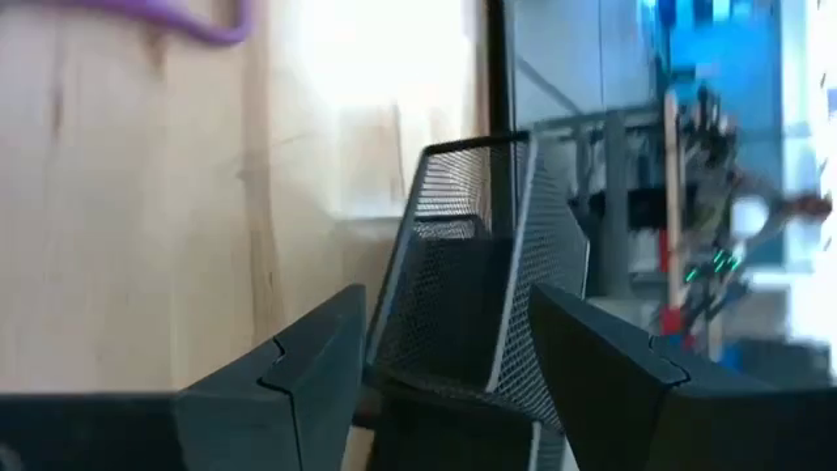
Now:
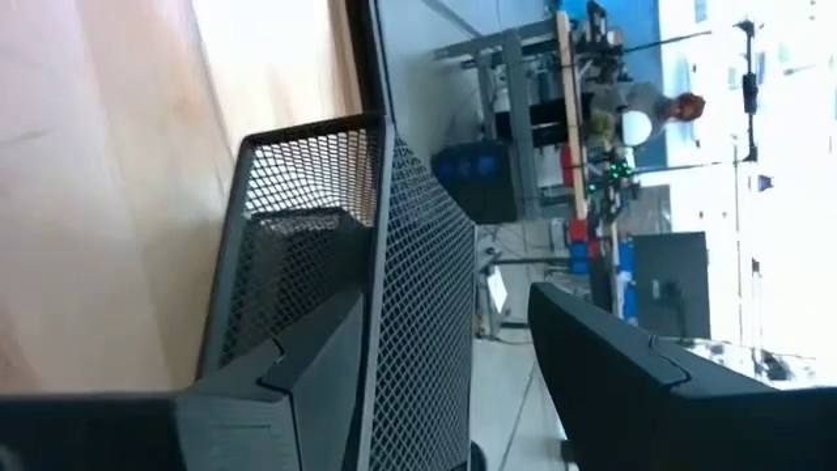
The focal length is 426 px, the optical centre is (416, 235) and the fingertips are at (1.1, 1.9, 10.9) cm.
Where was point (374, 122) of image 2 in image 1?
[522, 135]
